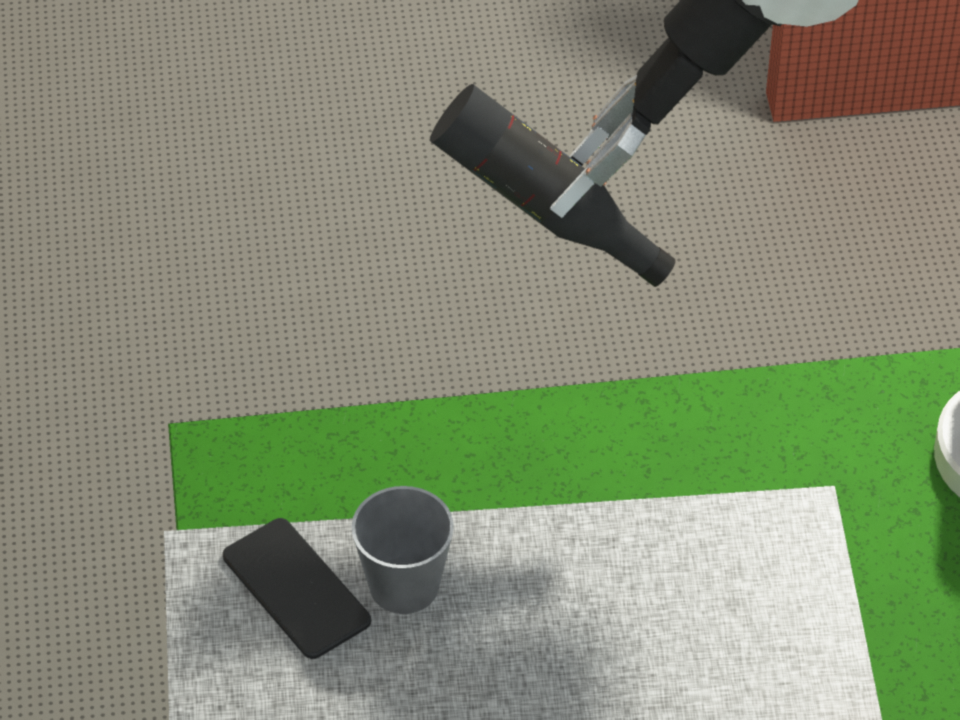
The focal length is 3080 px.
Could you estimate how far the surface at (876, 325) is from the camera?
3.82m.
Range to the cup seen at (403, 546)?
2.70m.
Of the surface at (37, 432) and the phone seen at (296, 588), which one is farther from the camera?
The surface at (37, 432).
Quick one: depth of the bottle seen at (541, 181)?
2.57m.
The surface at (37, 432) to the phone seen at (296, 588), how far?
1.10m.
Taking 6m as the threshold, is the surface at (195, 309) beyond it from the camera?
No.
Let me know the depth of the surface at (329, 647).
2.64m.
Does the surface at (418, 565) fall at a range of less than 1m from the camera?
No.
